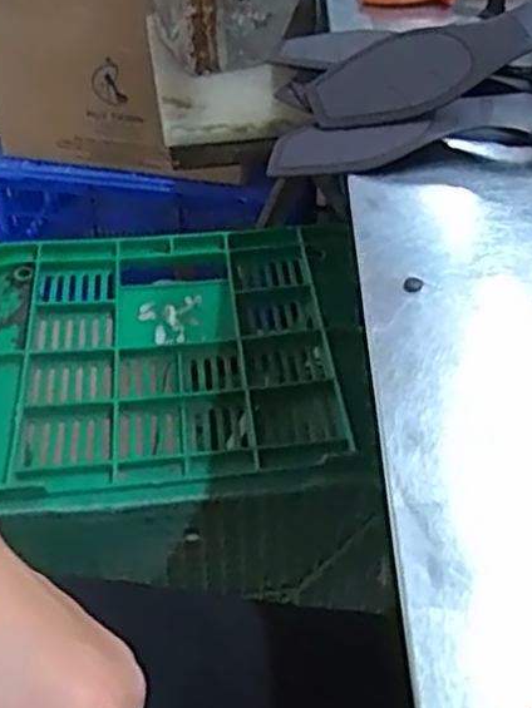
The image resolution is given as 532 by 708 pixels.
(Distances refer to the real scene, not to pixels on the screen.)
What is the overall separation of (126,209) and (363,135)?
3.294ft

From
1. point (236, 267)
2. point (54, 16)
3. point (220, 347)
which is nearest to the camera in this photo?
point (220, 347)

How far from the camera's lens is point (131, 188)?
1.502 m

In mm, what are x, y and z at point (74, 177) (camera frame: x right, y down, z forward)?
(-351, -325, 1521)

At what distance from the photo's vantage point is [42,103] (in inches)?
57.26

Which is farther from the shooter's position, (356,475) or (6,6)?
(6,6)

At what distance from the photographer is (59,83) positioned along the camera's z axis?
4.673ft

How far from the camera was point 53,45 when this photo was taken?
4.565 feet

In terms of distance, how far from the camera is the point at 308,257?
84.9 centimetres

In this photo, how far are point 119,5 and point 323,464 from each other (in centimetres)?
98.0

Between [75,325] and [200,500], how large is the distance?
229mm

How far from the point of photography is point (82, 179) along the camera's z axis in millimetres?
1514

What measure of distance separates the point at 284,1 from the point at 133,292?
38.4 cm

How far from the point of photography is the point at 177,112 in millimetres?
853

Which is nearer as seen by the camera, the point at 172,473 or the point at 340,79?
the point at 340,79

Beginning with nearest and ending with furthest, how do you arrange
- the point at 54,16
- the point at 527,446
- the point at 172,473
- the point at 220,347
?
the point at 527,446 → the point at 172,473 → the point at 220,347 → the point at 54,16

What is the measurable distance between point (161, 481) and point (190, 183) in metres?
0.904

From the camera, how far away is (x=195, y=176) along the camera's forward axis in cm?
147.6

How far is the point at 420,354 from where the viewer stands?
42.6cm

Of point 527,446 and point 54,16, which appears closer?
point 527,446

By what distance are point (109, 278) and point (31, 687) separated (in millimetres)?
627

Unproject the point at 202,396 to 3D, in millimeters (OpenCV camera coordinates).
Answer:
(-54, 35, 715)

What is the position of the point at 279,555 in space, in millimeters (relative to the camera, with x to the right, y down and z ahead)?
(11, 167, 710)
